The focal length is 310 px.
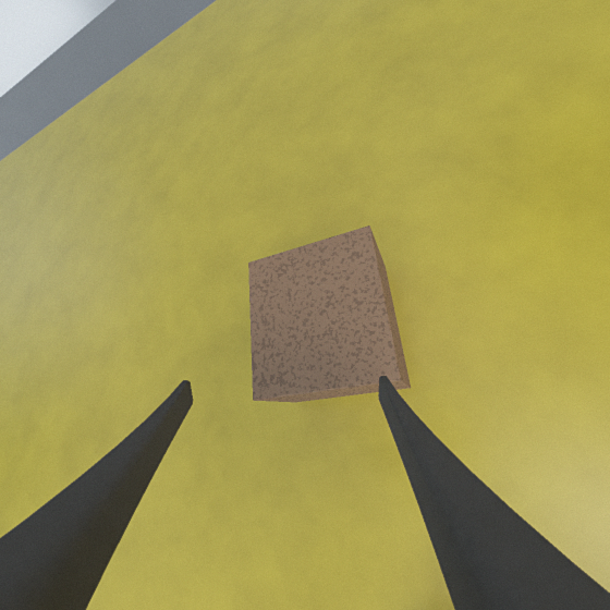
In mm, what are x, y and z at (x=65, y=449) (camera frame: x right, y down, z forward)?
(-276, 167, 354)

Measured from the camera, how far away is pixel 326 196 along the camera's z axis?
318 millimetres

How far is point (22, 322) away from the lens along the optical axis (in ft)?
1.541

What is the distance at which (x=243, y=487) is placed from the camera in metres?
0.260

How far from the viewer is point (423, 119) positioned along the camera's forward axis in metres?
0.301

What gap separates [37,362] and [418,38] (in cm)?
62.4

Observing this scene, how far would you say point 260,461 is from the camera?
0.857 ft

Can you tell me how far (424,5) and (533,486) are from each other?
0.475m

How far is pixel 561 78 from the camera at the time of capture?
26.0 cm

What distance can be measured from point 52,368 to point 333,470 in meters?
0.399

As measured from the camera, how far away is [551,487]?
7.35 inches

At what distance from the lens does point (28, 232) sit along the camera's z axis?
0.551 m

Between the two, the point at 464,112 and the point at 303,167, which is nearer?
the point at 464,112

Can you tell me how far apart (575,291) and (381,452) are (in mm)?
177

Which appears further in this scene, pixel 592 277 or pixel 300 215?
pixel 300 215

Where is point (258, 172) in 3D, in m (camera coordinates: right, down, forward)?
(-0.056, -0.159, 0.368)
